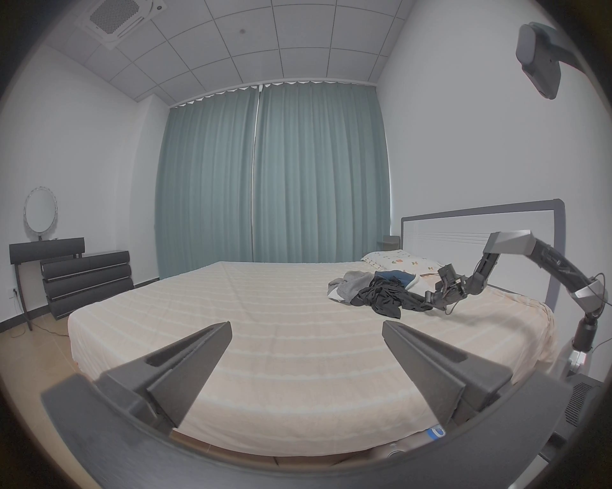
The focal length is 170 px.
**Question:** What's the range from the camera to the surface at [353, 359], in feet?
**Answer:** 1.1 feet

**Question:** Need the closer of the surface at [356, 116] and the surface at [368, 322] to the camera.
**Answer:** The surface at [368, 322]

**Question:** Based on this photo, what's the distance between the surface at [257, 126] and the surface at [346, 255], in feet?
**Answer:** 6.6 feet

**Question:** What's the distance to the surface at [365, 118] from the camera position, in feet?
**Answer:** 5.9 feet

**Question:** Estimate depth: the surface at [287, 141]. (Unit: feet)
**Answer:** 6.0 feet

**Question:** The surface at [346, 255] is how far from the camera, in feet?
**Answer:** 6.3 feet

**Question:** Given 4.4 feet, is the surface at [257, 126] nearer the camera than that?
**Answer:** No

